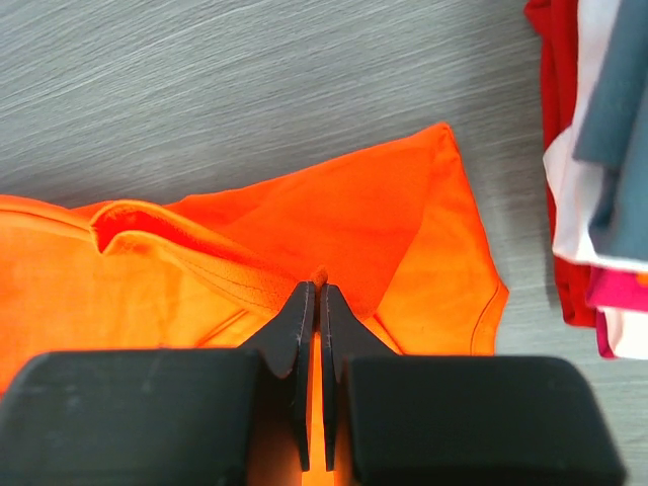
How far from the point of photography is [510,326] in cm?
24.8

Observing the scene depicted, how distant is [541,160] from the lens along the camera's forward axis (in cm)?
22.9

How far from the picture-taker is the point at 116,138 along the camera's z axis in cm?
31.7

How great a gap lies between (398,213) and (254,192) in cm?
10.2

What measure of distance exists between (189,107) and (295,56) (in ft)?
0.292

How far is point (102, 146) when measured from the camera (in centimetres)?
32.2

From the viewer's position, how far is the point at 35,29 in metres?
0.325

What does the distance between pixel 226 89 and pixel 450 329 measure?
22.4 centimetres

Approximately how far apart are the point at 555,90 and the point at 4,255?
46.8cm

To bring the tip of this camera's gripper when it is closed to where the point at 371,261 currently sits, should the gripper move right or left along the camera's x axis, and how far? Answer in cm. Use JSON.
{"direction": "right", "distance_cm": 2.8}

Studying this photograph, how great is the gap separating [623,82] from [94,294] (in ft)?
1.272

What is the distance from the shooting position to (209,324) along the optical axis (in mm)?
314

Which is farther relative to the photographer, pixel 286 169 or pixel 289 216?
pixel 286 169

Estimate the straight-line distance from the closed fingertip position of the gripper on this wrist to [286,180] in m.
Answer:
0.135

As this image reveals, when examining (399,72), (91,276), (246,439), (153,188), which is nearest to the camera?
(246,439)

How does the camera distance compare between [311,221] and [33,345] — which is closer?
[311,221]

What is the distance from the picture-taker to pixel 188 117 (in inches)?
11.59

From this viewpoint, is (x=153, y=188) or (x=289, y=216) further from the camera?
(x=153, y=188)

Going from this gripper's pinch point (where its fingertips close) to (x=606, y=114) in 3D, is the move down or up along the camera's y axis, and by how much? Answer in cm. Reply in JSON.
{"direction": "up", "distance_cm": 5.0}

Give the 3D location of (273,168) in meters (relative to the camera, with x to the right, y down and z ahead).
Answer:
(-0.036, -0.052, 0.280)

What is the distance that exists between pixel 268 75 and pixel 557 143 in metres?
0.184

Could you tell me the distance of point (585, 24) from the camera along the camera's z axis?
0.467 feet

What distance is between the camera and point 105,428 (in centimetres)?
3.1

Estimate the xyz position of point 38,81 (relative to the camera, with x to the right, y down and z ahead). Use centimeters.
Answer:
(-24.2, -13.6, 33.2)

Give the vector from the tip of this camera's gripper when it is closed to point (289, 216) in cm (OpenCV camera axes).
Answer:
(-2.0, -3.5, 10.2)

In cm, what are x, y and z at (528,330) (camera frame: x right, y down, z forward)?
(12.6, 5.5, 24.5)

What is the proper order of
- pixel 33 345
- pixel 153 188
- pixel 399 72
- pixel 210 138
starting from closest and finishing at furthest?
pixel 399 72 → pixel 210 138 → pixel 153 188 → pixel 33 345
